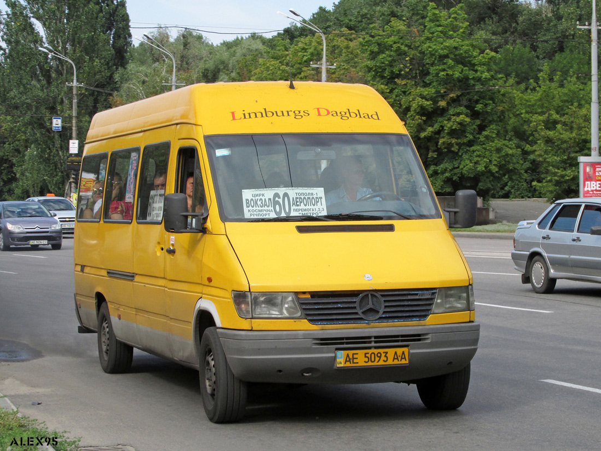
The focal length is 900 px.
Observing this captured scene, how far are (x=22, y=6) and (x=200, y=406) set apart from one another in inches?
2379

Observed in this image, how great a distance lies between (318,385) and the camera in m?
8.02

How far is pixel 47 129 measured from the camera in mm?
62599

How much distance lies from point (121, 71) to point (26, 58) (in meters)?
7.58

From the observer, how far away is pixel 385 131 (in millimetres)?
7410

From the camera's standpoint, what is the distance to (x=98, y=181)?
9743mm

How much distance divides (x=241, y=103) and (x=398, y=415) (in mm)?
2725

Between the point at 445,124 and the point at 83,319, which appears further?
the point at 445,124

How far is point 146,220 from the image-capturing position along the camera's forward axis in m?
7.99

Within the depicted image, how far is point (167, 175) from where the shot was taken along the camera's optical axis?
759 centimetres

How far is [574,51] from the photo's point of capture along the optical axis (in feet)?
238

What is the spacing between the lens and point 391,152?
24.0 feet

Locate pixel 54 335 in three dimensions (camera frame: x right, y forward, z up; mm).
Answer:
(-3211, 11767, -1441)

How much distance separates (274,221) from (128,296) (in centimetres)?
239

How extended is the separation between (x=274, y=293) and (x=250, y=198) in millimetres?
968

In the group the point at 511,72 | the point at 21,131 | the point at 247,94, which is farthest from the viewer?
the point at 511,72

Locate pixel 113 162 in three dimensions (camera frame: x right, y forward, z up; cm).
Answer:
(-192, 925, 64)

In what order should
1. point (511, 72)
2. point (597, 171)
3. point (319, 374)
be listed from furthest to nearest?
point (511, 72)
point (597, 171)
point (319, 374)

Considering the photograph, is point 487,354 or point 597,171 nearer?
point 487,354

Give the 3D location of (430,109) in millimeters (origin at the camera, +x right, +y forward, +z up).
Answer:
(6299, 43811, 5632)

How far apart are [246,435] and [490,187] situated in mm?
38767

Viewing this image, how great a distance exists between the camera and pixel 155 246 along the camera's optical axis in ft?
25.2

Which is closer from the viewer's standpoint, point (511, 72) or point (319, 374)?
point (319, 374)
